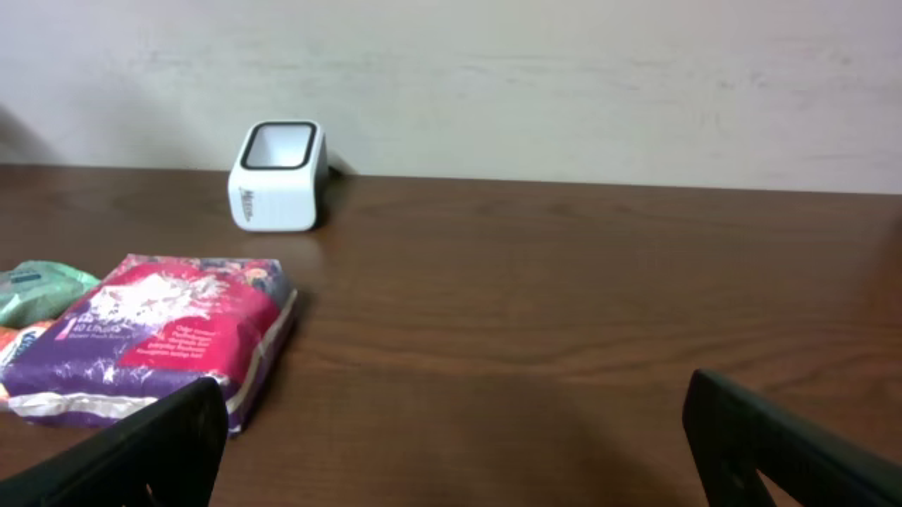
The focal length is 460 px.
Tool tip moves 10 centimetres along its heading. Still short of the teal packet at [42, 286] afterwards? yes
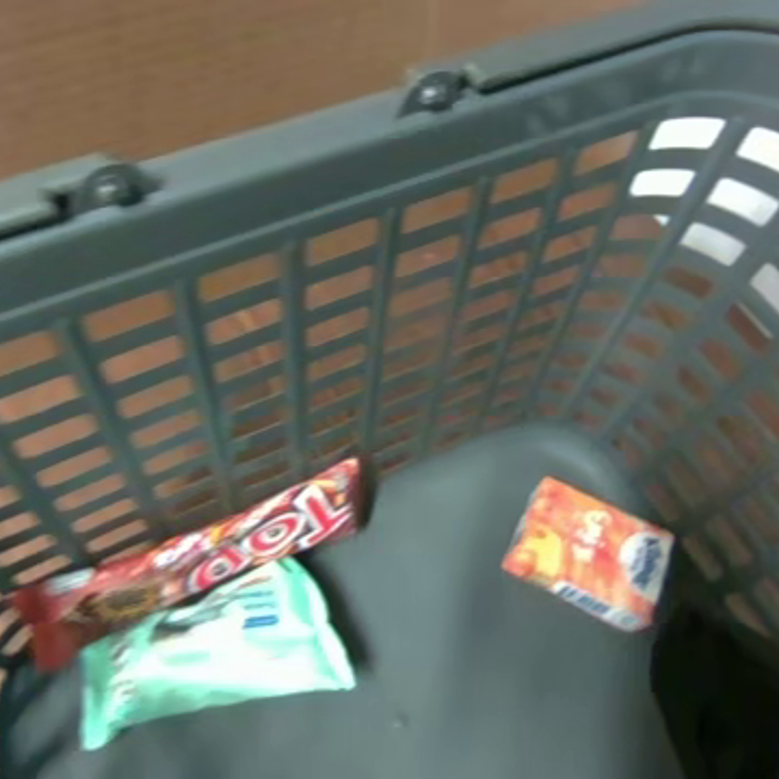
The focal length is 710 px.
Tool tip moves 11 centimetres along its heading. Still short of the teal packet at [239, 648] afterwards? yes
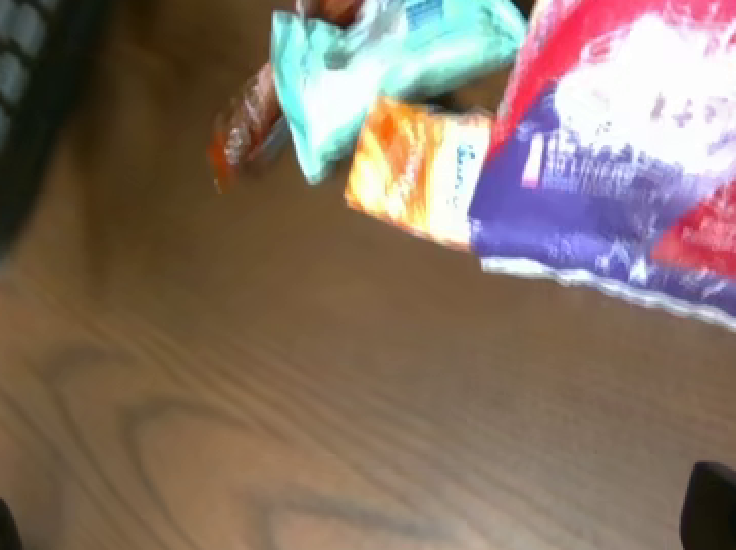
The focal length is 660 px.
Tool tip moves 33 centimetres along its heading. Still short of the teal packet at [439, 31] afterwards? no
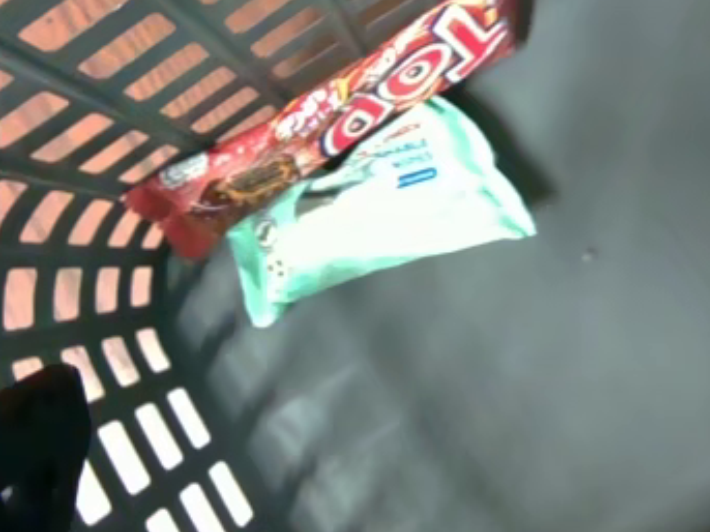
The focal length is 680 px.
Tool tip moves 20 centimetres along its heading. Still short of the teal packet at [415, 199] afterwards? no
